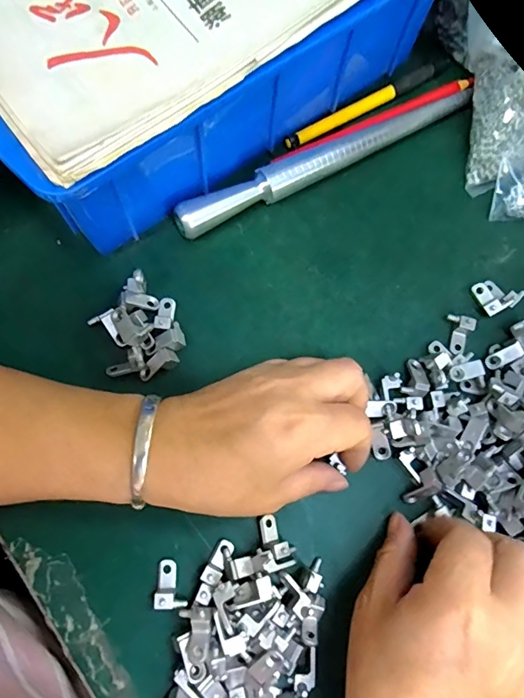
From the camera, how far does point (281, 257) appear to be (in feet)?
1.003

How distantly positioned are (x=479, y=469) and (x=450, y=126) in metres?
0.243

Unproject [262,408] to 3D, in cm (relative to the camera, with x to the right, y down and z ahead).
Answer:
(0.0, 2.8, 21.3)

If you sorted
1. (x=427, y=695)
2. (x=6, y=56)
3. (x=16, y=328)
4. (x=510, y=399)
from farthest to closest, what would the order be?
(x=16, y=328) > (x=510, y=399) > (x=6, y=56) > (x=427, y=695)

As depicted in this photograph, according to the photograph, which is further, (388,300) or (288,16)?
(388,300)

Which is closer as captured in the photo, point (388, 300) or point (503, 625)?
point (503, 625)

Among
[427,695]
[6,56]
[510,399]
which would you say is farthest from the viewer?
[510,399]

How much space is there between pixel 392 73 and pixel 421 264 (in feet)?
0.477

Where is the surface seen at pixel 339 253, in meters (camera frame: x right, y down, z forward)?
(0.051, -0.063, 0.309)

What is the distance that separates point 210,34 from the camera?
0.758 feet

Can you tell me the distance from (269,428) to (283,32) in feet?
0.631

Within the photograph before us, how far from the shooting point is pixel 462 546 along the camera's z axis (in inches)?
8.16

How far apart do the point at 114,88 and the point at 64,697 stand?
30.4 centimetres

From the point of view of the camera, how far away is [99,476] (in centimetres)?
20.3

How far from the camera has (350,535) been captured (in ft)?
0.854

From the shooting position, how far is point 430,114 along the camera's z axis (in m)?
0.332

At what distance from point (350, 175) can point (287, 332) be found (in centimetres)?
12.4

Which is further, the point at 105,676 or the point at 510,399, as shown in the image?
the point at 510,399

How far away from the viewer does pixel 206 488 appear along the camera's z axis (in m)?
0.204

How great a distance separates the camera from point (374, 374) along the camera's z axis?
0.288 meters

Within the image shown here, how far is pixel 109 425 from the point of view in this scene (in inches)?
8.31

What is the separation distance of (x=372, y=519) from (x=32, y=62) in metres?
0.294

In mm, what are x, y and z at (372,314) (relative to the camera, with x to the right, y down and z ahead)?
(71, -22, 299)
